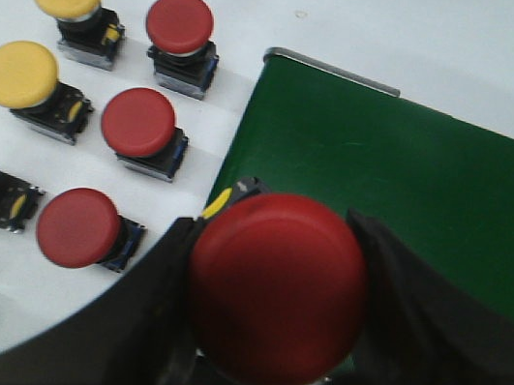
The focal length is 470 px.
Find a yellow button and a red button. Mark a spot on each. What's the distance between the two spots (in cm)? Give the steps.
Yellow button: at (18, 74), depth ≈ 24.8 cm
Red button: at (79, 224), depth ≈ 22.8 cm
Offset in the image plane ≈ 8.4 cm
Depth offset = 24.8 - 22.8 = 2.0 cm
Distance = sqrt(offset in the image plane^2 + depth offset^2) = sqrt(8.4^2 + 2.0^2) = 8.6 cm
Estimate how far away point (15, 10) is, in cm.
34.0
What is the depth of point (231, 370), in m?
0.096
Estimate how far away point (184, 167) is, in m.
0.316
